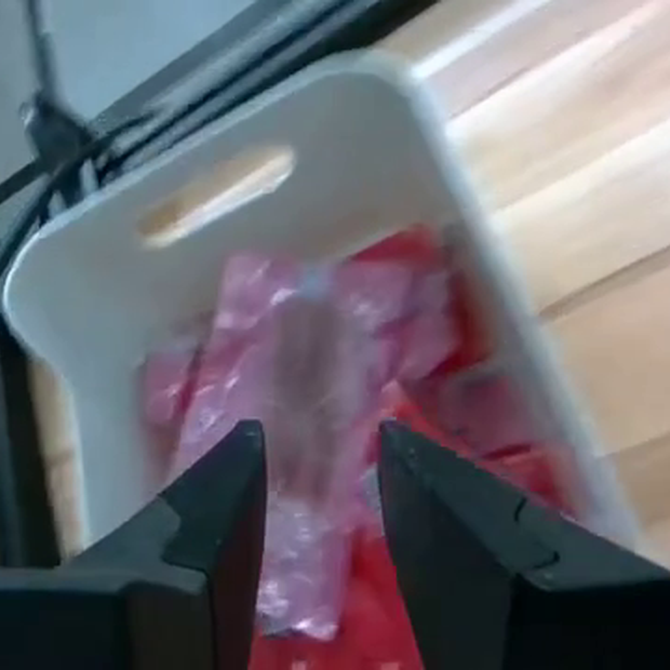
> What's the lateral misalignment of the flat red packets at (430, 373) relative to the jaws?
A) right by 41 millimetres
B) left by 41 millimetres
A
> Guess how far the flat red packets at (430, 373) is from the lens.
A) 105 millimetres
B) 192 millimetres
B
